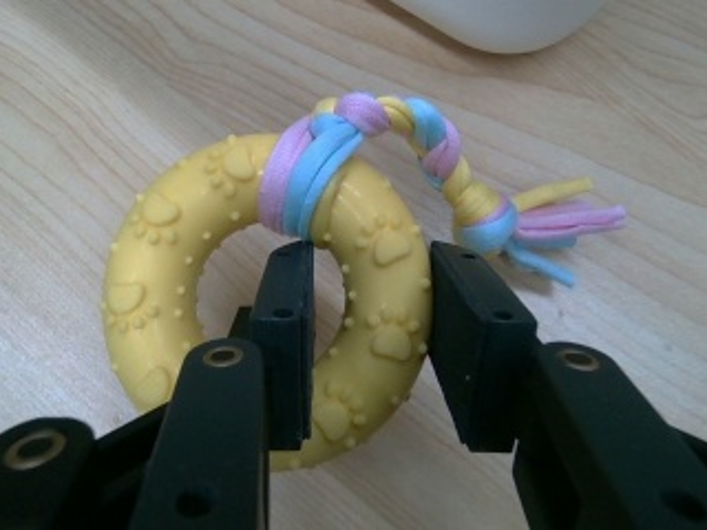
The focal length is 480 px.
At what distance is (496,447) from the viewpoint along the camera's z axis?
0.081 metres

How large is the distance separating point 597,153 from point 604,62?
0.036 metres

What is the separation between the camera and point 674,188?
160 mm

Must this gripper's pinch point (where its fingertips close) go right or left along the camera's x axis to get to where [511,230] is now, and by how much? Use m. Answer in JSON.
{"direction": "right", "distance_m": 0.036}

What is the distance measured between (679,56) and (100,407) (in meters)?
0.222

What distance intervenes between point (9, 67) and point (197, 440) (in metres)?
0.165

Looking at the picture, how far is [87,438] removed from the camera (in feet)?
0.190

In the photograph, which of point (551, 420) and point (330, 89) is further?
point (330, 89)

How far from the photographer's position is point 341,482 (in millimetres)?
128

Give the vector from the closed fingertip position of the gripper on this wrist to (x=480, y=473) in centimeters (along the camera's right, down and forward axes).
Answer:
(3.0, 5.0, 1.8)

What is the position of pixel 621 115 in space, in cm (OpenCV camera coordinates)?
(9.1, -5.1, 16.6)

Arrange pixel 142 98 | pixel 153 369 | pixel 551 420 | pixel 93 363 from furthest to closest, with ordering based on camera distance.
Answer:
pixel 142 98, pixel 93 363, pixel 153 369, pixel 551 420

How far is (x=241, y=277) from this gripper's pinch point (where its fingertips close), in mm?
47

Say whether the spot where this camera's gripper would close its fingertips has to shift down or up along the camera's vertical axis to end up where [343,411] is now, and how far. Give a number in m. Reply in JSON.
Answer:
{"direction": "down", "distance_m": 0.021}

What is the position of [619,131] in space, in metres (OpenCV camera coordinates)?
(0.089, -0.045, 0.164)

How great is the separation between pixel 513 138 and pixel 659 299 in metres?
0.067

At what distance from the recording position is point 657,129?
16.6cm

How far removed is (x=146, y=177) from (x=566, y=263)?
13.3cm

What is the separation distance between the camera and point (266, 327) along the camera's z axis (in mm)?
73

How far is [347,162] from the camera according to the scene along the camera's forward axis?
97 millimetres

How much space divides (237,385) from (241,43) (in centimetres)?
13.8

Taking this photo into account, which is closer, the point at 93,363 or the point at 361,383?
the point at 361,383

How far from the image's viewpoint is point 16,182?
144mm

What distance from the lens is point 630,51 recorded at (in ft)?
0.569

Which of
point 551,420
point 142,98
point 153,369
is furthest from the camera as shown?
point 142,98

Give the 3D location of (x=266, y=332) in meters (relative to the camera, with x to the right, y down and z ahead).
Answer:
(-0.013, 0.010, 0.073)
